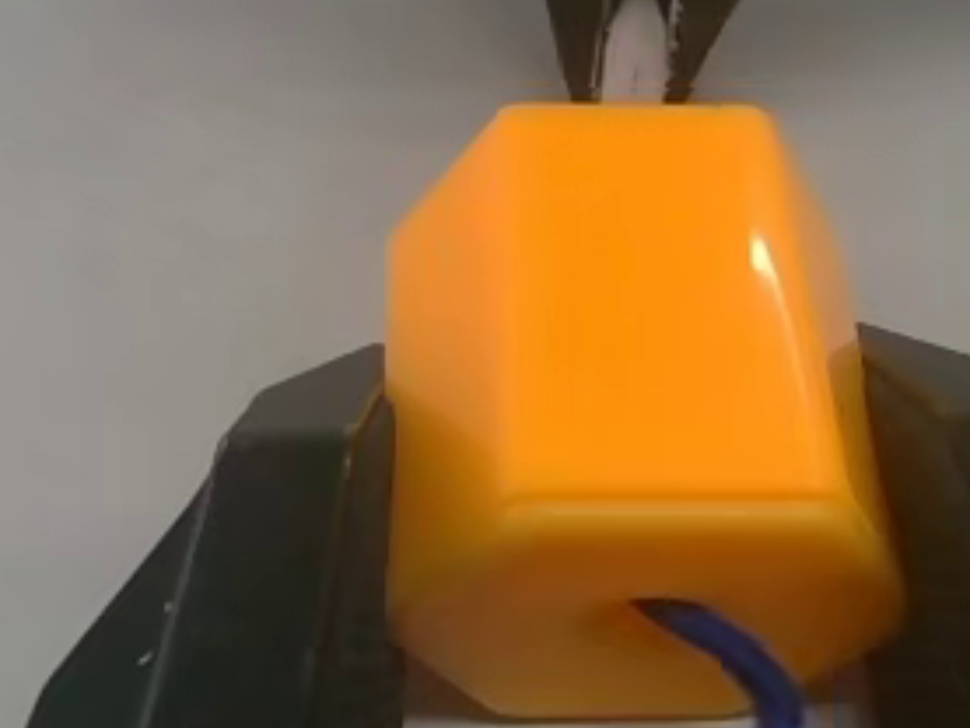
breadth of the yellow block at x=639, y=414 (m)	0.028
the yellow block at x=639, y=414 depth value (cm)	7.6
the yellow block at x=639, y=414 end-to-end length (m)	0.040
